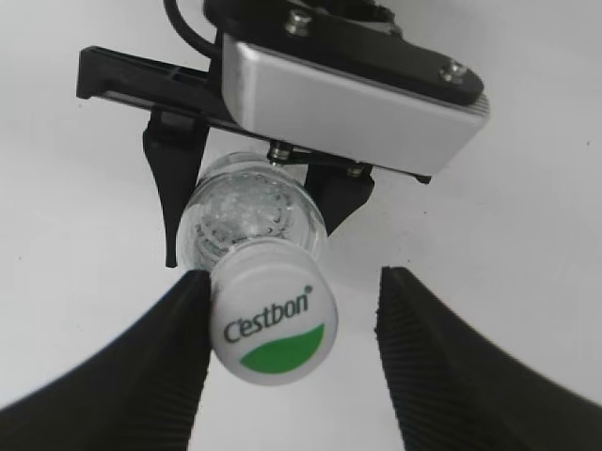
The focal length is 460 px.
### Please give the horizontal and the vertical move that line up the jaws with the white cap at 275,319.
Left: 0.6 cm and down: 0.4 cm.

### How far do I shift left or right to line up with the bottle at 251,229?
Left: 1.6 cm.

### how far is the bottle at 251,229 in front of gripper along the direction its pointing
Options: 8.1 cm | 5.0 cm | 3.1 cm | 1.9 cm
5.0 cm

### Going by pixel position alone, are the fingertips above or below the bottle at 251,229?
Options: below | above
below

